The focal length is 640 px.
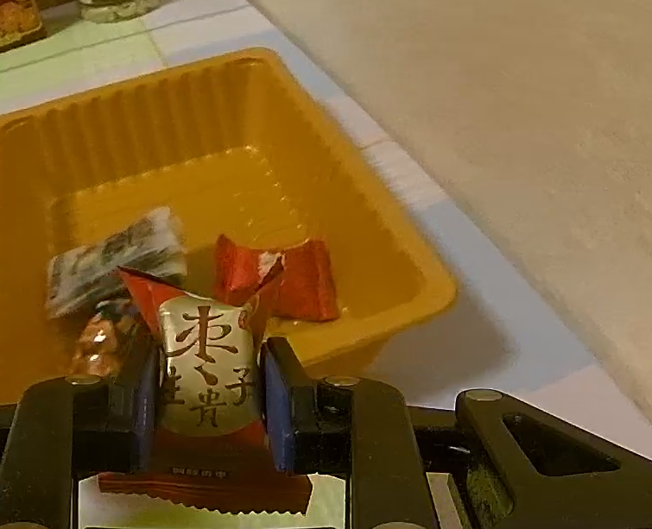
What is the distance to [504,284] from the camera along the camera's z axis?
36.8 cm

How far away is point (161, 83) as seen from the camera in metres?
0.43

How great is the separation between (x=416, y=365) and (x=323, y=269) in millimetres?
75

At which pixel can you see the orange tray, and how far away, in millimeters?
[3,222], 341 millimeters

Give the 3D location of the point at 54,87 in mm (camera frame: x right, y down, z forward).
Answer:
(-256, -168, 562)

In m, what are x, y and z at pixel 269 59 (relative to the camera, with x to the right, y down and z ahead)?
(-0.038, -0.143, 0.437)

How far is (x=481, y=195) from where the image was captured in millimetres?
390

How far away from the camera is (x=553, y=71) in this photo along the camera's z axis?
0.29 metres

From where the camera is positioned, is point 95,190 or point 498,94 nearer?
point 498,94

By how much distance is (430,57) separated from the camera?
1.277 feet

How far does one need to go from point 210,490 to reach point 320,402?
0.132 ft

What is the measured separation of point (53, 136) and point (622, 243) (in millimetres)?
364

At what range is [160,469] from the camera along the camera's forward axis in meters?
0.12

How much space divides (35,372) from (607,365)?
0.29 metres

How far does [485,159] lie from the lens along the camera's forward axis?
0.37 metres

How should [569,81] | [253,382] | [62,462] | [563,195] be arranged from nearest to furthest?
1. [62,462]
2. [253,382]
3. [569,81]
4. [563,195]

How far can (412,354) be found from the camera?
338 millimetres

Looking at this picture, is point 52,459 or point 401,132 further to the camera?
point 401,132
